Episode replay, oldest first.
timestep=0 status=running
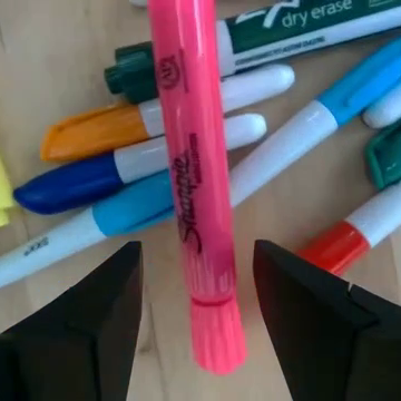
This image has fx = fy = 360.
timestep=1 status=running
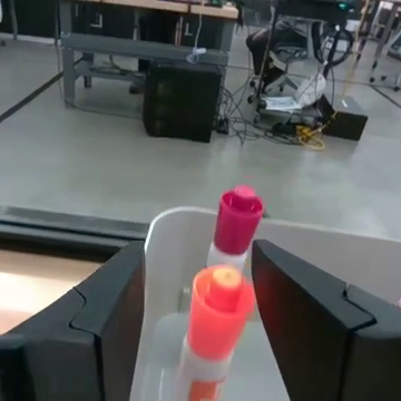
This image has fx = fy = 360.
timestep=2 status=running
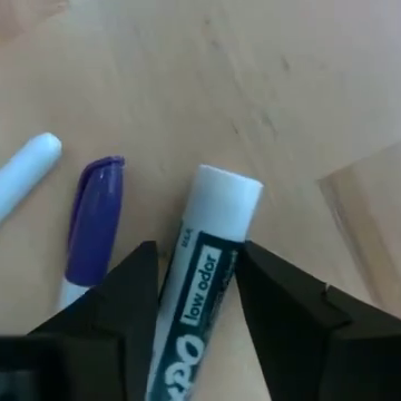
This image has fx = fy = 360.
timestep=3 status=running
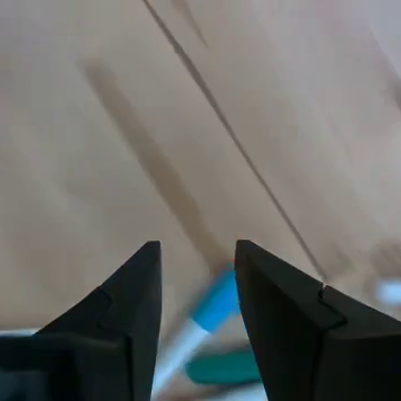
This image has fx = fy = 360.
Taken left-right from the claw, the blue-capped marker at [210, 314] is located 0.7 cm to the right.
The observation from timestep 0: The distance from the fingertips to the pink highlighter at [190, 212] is 1.5 cm.
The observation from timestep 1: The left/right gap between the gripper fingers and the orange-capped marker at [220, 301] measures 0.3 cm to the right.
